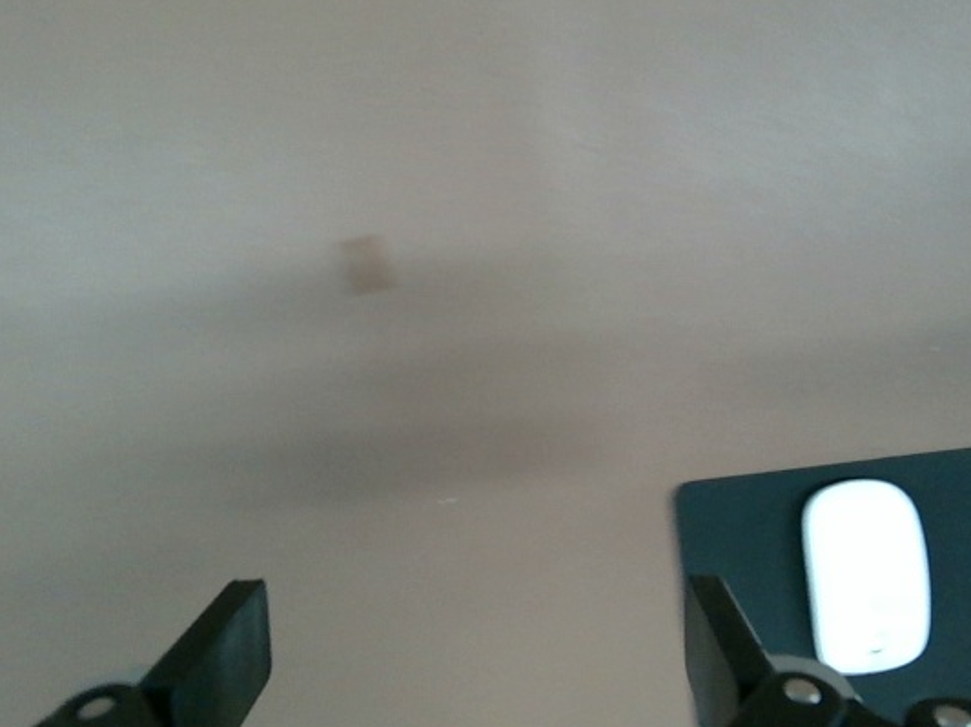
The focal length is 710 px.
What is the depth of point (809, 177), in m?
0.352
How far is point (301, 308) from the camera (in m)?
0.378
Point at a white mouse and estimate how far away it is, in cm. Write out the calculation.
Pixel: (866, 551)
Opposite edges: (809, 582), (928, 569)
Apparent size = √((928 − 809)² + (582 − 569)²) = 120 px
Physical size ≈ 6.2 cm
Distance from the camera = focal length × physical size / apparent size = 710 × 6.2 / 120 = 36.7 cm
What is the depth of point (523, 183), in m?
0.360
